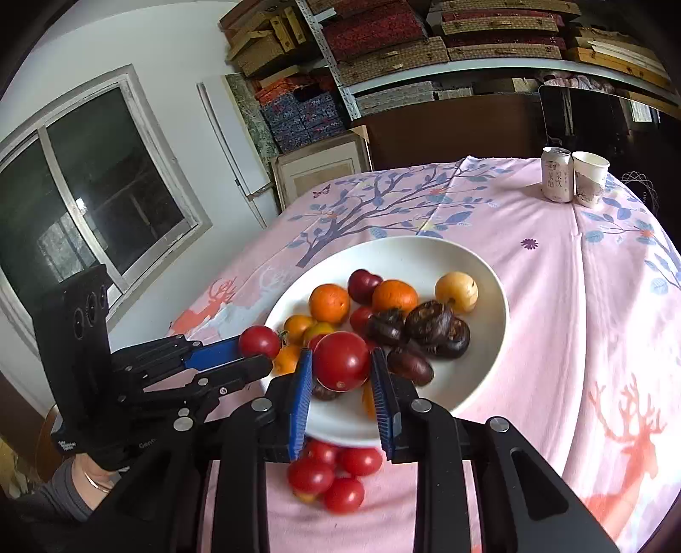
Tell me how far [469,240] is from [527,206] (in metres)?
0.151

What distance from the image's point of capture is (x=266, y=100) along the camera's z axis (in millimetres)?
1309

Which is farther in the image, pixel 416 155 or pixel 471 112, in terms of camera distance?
pixel 416 155

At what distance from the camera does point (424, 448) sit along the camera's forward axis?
61 mm

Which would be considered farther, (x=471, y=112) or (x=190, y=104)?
(x=190, y=104)

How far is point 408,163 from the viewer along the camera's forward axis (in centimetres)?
114.7

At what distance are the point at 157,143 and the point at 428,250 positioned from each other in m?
1.498

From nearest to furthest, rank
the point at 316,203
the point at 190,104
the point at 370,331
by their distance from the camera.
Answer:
1. the point at 370,331
2. the point at 316,203
3. the point at 190,104

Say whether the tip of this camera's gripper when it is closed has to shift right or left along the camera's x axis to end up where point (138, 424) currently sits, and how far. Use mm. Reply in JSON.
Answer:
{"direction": "left", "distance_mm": 113}

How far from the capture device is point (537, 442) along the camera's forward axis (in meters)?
0.129

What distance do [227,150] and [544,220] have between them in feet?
5.107

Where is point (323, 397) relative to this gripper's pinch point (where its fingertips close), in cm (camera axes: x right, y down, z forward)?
(-1.8, 5.8, 8.8)

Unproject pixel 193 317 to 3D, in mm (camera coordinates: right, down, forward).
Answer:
(-280, 51, 436)

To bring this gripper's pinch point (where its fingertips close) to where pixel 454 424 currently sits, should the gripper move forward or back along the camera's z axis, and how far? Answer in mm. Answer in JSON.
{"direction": "back", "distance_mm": 62}

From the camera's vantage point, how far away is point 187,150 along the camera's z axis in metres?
1.092

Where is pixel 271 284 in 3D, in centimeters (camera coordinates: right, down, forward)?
(-11.8, -0.9, 42.8)

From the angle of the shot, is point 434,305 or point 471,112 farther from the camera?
point 471,112

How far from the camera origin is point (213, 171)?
124.8 centimetres

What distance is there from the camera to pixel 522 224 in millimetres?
317

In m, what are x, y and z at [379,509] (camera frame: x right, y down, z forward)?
(0.027, 0.160, 0.140)

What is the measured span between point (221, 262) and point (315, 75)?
1.444 metres

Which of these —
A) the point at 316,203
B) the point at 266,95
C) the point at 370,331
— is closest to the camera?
the point at 370,331

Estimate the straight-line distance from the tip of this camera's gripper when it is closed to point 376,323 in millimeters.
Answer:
100

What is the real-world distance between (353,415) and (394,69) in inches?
51.42

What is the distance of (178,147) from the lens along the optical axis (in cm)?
104.8

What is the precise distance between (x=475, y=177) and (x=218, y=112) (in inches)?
57.29

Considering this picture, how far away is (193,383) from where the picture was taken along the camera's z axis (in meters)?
0.134
